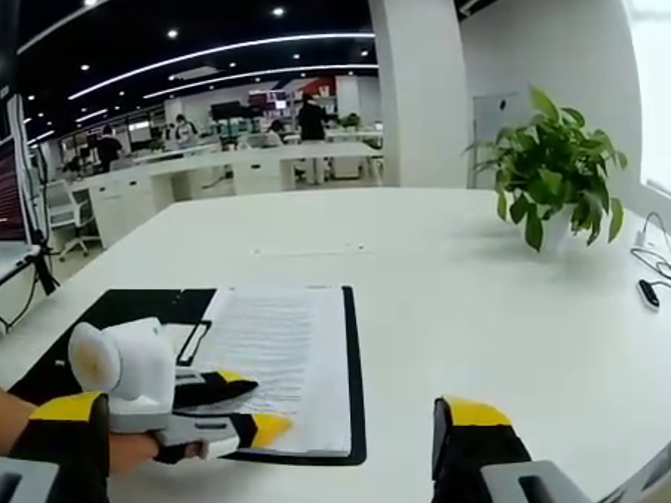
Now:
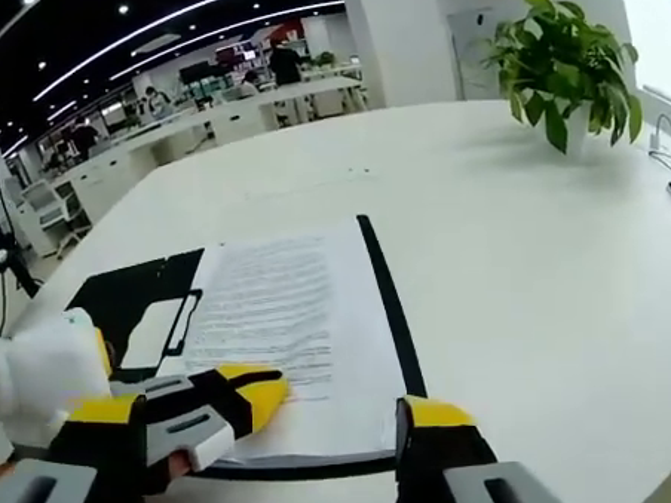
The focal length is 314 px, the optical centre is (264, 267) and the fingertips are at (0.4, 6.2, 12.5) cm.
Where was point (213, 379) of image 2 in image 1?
[217, 379]
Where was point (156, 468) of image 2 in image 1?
[177, 447]
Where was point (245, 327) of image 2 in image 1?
[242, 355]
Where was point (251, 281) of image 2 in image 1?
[251, 322]
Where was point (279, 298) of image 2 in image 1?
[271, 340]
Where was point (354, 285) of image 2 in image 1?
[328, 342]
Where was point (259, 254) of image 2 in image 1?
[260, 303]
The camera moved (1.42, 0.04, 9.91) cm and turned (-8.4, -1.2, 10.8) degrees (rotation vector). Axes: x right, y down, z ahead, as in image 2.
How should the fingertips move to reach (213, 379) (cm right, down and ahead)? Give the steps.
In image 1: (217, 379)
Lens distortion: too large to triangulate
Depth by eye ≈ 21.2 cm
Right of the camera ≈ -3.7 cm
Down from the camera ≈ 8.0 cm
Offset = (right, down, depth) − fingertips = (-3.7, 8.0, 21.2) − (0.4, 6.2, 12.5) = (-4.1, 1.8, 8.7) cm
Is that point where the fingertips would close? no
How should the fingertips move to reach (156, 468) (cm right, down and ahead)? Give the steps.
In image 1: (177, 447)
Lens distortion: too large to triangulate
Depth by eye ≈ 13.2 cm
Right of the camera ≈ -5.6 cm
Down from the camera ≈ 10.5 cm
Offset = (right, down, depth) − fingertips = (-5.6, 10.5, 13.2) − (0.4, 6.2, 12.5) = (-6.0, 4.3, 0.7) cm
Is that point where the fingertips would close? no
